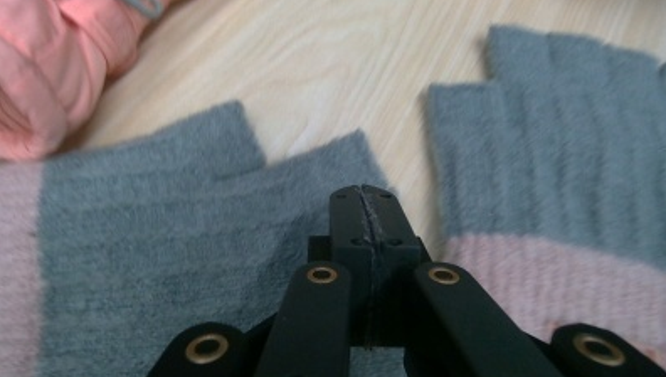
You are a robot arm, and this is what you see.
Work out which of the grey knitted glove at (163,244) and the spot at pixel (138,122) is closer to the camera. grey knitted glove at (163,244)
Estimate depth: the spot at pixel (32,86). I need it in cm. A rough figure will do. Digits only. 10
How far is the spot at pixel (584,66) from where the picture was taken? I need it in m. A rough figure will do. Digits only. 0.16
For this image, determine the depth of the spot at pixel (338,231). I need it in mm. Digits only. 83
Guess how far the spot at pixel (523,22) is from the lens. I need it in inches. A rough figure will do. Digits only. 7
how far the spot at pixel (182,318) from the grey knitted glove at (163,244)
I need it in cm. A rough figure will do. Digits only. 2
